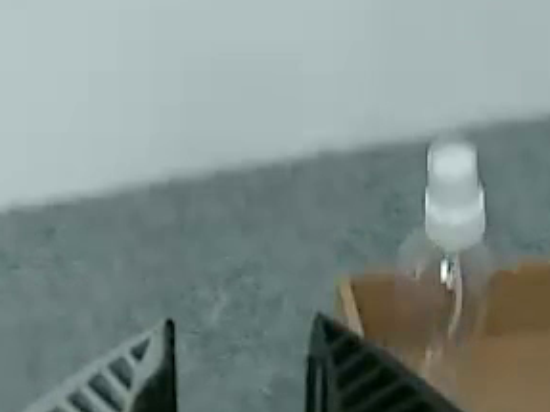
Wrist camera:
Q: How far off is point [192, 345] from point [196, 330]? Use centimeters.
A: Somewhere around 0.9 centimeters.
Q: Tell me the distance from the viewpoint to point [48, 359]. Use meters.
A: Estimated at 0.404 meters.
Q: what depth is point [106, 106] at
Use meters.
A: 0.491 meters, roughly.
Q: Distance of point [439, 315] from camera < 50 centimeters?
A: yes
